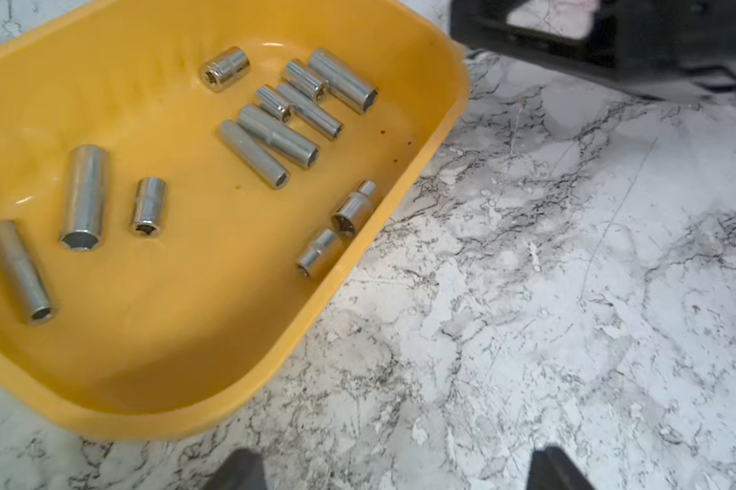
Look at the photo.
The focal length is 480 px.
(1) how far do I still have to push forward to be even with the small socket at (147, 217)
(Unit: cm) Just the number.
Solution: 12.6
(2) Does the end effector have to travel left to line up with the small socket at (147, 217)? Yes or no?
Solution: Yes
